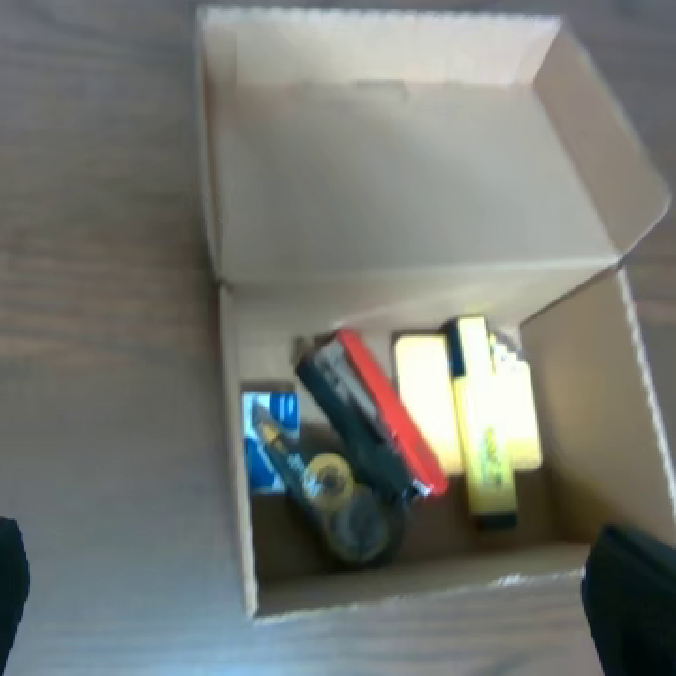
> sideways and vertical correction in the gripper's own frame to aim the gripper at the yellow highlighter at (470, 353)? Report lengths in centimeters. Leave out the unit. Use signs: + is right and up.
9.4, -8.4
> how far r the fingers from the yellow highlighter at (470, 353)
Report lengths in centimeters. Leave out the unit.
26.3
